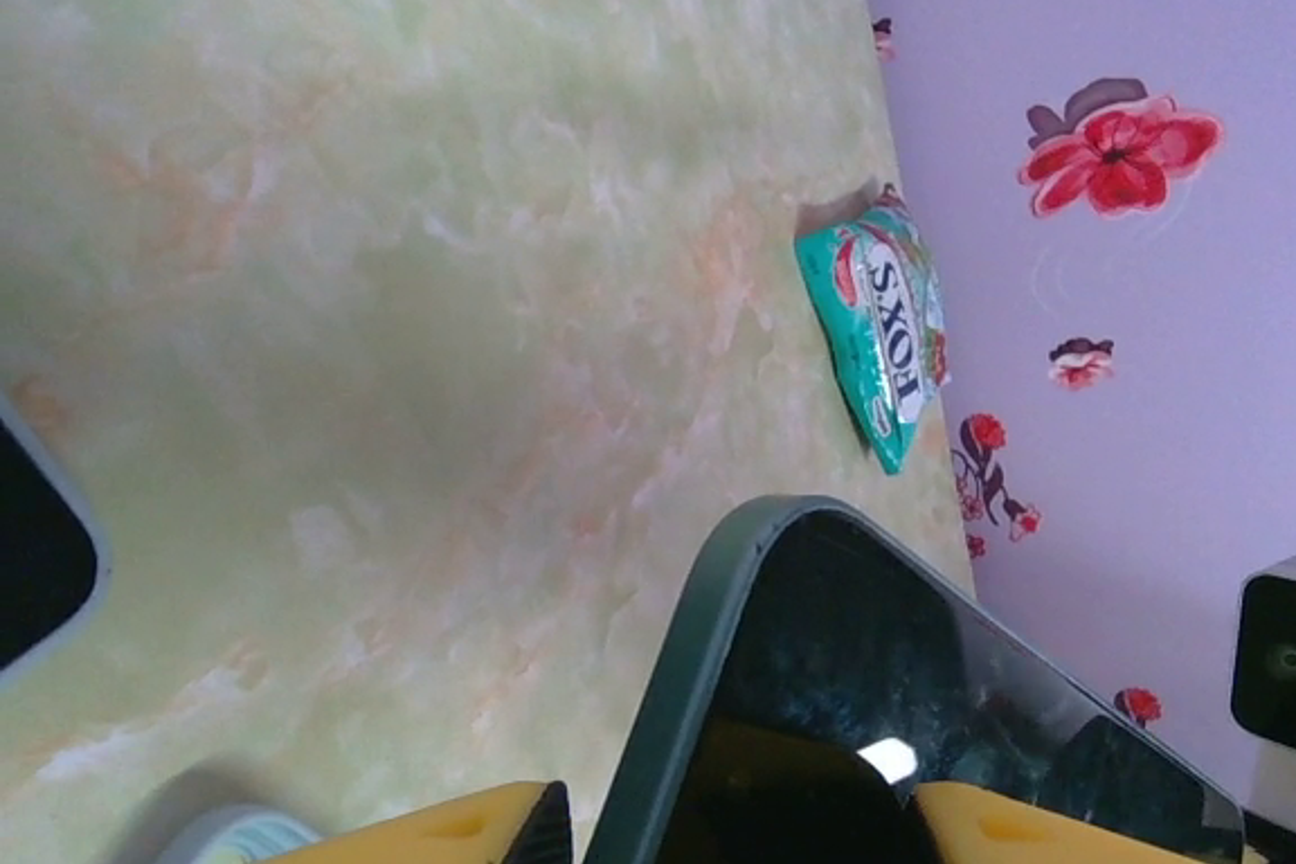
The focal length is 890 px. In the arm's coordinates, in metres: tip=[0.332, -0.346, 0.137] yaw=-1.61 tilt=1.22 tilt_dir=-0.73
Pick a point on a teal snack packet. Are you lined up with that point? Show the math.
Teal snack packet: pixel (867, 268)
Spot straight below the gripper: (129, 756)
Gap right in the picture ≈ 0.291 m
Gap up in the picture ≈ 0.243 m
Picture right, in the arm's axes = (cos(yaw), sin(yaw)) = (cos(-1.61), sin(-1.61)) = (-0.039, -0.999)
Picture up, in the arm's axes = (-sin(yaw), cos(yaw)) = (0.999, -0.039)
Move = gap right × picture right + gap up × picture up = 0.291 × (-0.039, -0.999) + 0.243 × (0.999, -0.039) = (0.231, -0.300) m
Goal = tip + move = (0.332, -0.346) + (0.231, -0.300) = (0.563, -0.646) m
Length of the move = √(0.231² + (-0.300)²) = 0.379 m
Lined up (within 0.02 m)? 0.379 ≥ 0.02, so no
